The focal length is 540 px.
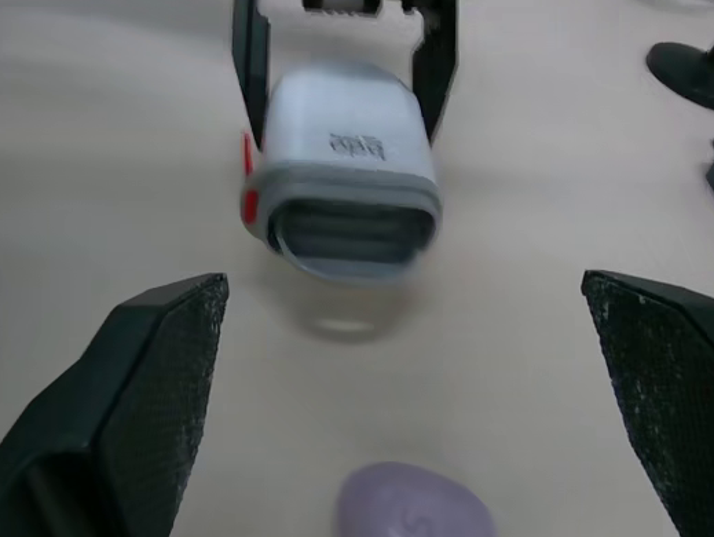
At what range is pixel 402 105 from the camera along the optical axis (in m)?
0.213

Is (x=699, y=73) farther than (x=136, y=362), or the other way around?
(x=699, y=73)

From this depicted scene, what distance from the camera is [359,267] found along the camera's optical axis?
19.2 centimetres

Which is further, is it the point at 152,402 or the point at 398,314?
the point at 398,314

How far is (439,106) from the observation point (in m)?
0.227

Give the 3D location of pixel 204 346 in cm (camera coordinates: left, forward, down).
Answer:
(2.6, 9.0, 1.3)

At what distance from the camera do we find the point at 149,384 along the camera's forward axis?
6.6 cm

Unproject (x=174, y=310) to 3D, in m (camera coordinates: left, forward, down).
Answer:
(0.026, 0.075, 0.006)

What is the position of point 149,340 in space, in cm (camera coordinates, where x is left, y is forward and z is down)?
(2.6, 6.7, 0.9)

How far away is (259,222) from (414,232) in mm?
55

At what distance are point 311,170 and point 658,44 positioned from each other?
0.439 meters

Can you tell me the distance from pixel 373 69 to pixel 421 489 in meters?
0.165

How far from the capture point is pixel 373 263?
0.637 feet

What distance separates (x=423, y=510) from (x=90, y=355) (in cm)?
11.7

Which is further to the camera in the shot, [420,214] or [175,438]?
[420,214]

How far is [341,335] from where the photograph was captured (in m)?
0.214

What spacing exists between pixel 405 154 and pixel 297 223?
4.6 centimetres

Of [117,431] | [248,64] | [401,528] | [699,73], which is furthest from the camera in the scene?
[699,73]

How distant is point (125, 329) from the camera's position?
0.069 metres

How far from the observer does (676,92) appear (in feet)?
1.417

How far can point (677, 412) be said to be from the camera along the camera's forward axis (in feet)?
0.242

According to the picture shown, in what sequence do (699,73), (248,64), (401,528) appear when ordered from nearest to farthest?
(401,528)
(248,64)
(699,73)
